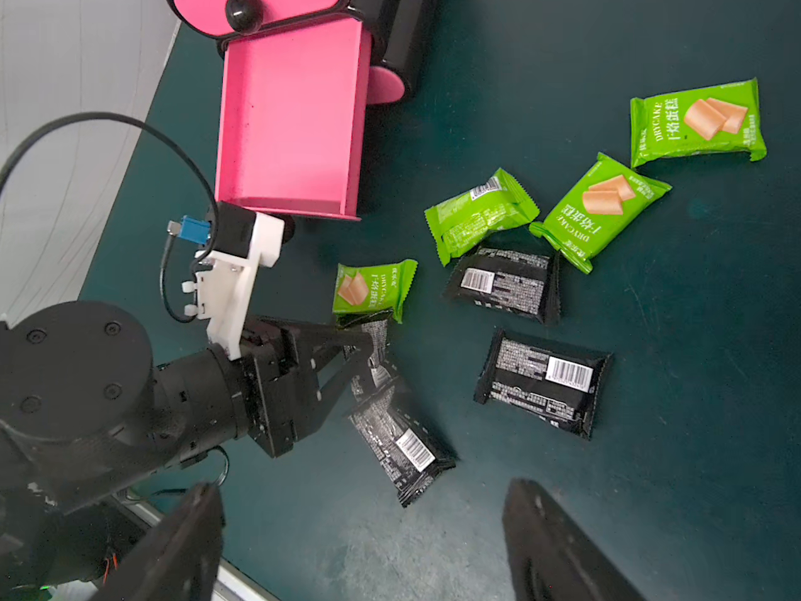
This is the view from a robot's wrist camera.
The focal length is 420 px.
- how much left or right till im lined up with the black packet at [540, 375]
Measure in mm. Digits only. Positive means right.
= 129
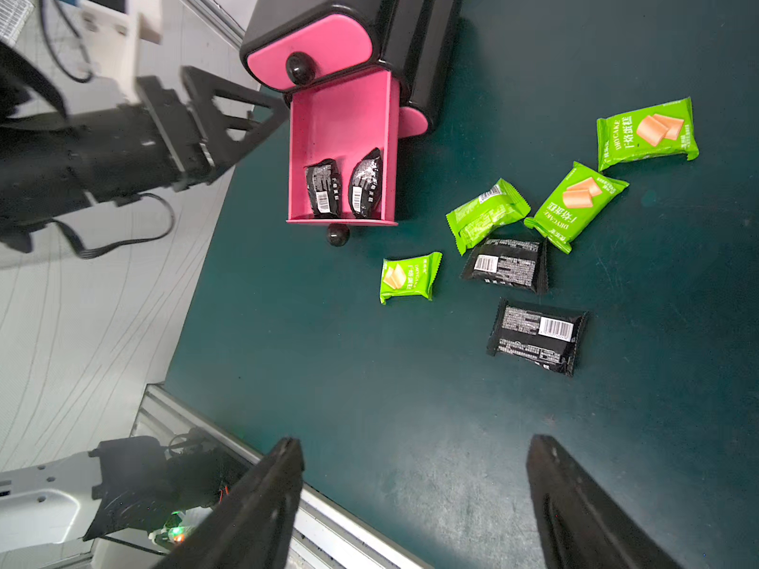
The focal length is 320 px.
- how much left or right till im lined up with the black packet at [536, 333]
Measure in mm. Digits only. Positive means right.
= 117
